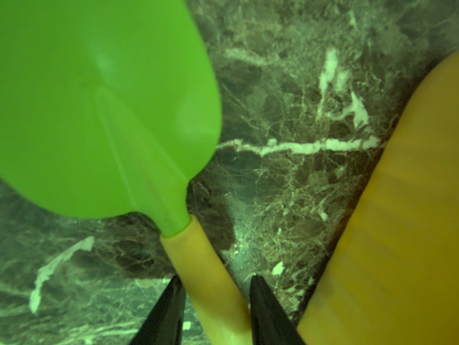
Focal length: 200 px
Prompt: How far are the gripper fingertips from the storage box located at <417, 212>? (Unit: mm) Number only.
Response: 95

